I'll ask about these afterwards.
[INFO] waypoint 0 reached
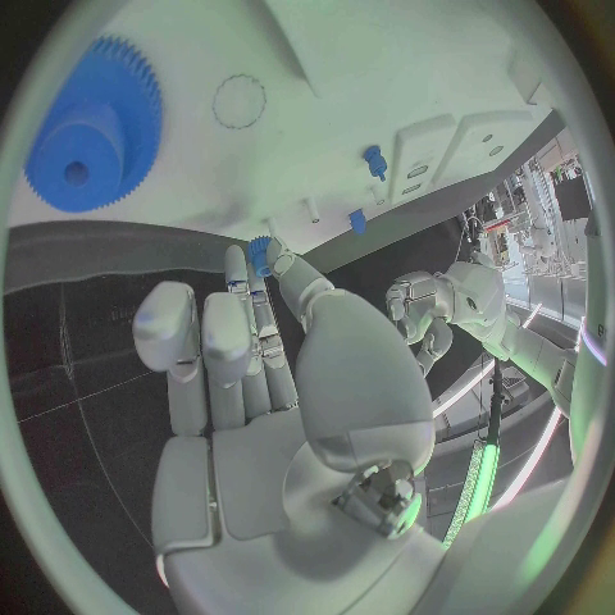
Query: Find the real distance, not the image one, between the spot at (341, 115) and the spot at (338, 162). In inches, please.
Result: 1.6
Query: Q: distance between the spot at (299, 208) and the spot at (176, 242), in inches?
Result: 4.9
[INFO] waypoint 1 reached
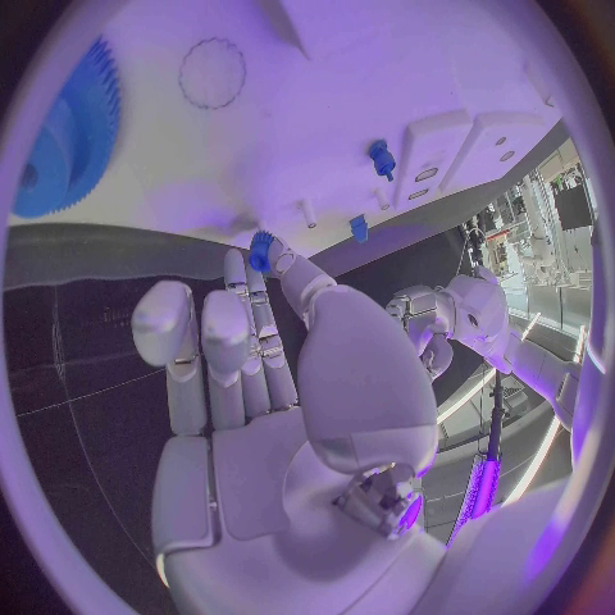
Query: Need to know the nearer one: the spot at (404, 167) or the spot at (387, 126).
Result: spot at (387, 126)
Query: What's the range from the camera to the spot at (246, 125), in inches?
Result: 2.4
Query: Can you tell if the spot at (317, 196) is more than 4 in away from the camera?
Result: yes
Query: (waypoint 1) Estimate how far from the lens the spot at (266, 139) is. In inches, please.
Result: 2.8
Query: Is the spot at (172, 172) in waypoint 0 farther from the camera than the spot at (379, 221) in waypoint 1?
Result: no
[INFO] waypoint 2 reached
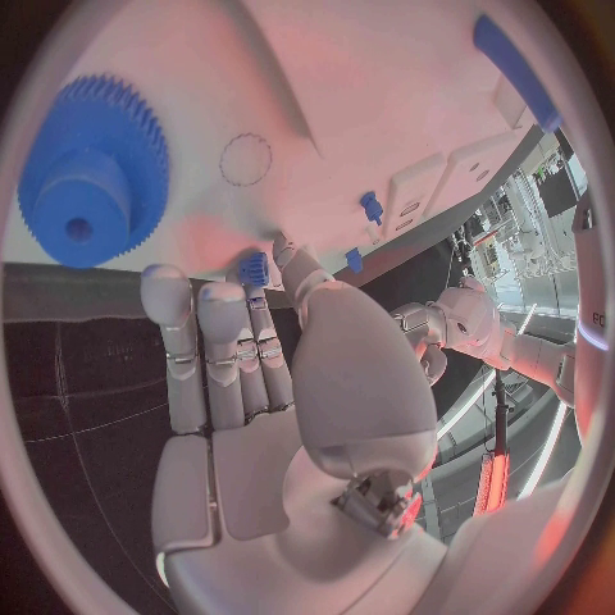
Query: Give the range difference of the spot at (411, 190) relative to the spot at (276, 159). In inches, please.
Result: 2.0
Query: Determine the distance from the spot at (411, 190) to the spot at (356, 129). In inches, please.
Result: 3.5
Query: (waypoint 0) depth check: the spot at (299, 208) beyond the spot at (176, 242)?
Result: yes
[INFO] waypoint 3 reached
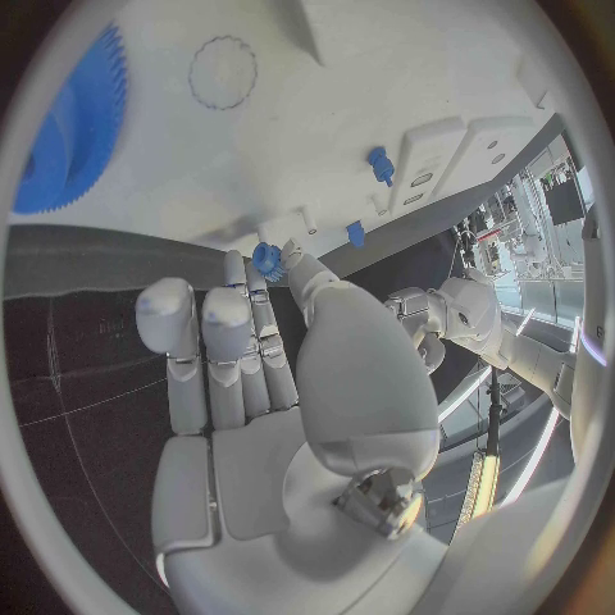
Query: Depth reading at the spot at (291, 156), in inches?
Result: 3.4
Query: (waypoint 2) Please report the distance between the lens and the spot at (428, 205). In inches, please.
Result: 6.9
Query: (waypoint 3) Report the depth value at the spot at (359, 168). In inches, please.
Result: 4.4
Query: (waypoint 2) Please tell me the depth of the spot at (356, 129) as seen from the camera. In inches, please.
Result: 2.7
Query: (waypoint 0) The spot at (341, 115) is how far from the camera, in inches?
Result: 3.0
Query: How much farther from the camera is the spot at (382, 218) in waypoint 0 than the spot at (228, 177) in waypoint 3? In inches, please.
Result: 7.7
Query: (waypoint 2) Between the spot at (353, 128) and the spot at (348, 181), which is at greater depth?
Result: spot at (348, 181)
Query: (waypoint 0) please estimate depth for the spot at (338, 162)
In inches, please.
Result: 4.6
